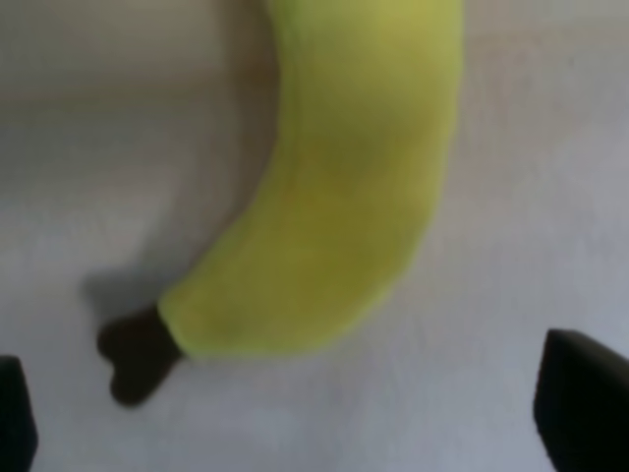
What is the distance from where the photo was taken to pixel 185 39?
0.553 ft

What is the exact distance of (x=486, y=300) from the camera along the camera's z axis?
206 millimetres

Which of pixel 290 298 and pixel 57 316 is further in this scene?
pixel 57 316

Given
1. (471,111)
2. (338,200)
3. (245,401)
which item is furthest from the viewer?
(245,401)

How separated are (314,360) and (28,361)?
0.309 feet

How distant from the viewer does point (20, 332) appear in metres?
0.196

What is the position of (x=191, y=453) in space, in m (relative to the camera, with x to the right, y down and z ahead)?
(-0.046, 0.074, 0.218)

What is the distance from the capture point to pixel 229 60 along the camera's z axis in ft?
0.561

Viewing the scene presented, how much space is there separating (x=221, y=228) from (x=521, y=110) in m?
0.098

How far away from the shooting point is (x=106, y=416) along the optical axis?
0.688 ft

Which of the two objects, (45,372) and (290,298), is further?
(45,372)

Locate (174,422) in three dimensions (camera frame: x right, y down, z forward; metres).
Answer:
(-0.051, 0.061, 0.213)

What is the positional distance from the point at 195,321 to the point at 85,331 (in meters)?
0.048

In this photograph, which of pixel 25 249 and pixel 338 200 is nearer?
pixel 338 200

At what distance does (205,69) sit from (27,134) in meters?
0.055

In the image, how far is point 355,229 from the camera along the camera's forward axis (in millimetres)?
160

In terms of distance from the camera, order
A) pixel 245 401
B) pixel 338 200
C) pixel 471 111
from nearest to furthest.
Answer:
pixel 338 200 < pixel 471 111 < pixel 245 401

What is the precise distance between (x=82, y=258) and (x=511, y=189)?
137 mm

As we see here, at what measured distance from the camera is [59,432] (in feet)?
0.690

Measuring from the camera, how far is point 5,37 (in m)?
0.165

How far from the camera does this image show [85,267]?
190 mm

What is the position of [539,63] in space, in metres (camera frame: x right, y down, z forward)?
(0.064, -0.055, 0.179)
